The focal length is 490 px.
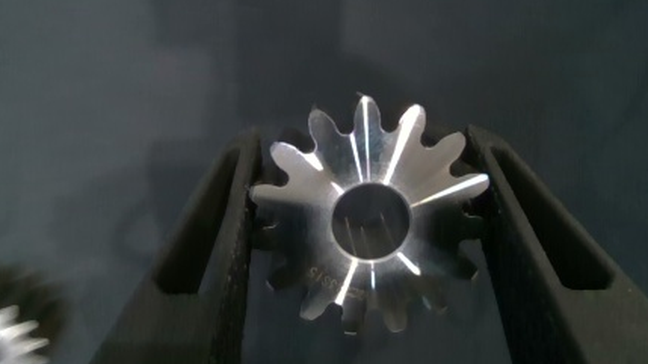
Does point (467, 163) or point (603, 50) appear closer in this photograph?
point (467, 163)

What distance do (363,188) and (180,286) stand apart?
0.129 ft

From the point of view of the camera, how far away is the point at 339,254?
0.10 metres

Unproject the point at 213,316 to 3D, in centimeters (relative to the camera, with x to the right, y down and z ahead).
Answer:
(-1.6, 2.0, 7.3)

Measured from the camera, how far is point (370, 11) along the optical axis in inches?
6.48

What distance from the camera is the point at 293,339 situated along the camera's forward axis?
0.21m

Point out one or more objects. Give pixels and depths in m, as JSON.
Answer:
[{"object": "larger gear", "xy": [370, 219], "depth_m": 0.100}]

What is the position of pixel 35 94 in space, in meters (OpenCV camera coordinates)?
(-0.097, -0.029, 0.161)

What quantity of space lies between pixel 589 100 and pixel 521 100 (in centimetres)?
2.7

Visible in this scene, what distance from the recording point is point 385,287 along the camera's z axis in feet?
0.33

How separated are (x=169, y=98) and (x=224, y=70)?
0.070 feet

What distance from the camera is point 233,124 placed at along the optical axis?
0.569 feet

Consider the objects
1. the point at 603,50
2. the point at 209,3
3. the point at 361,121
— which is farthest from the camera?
the point at 603,50

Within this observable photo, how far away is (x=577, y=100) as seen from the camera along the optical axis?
0.19 meters

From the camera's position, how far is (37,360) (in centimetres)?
17.2

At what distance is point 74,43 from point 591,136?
0.19 metres

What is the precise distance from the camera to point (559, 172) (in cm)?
19.7

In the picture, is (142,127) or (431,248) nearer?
(431,248)
